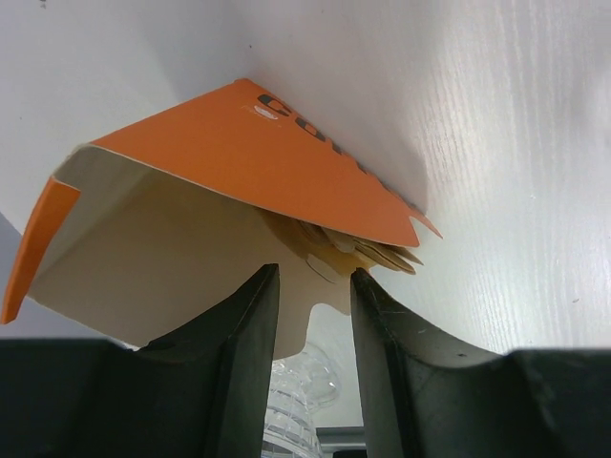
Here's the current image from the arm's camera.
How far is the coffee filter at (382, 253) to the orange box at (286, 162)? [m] It comes to 0.117 m.
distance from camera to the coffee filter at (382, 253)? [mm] Looks like 219 mm.
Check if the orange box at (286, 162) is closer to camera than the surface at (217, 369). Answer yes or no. No.
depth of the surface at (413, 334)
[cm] About 8.2 cm from the camera.
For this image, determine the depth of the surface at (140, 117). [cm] The surface at (140, 117) sits about 21.3 cm away.
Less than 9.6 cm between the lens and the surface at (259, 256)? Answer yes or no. No.
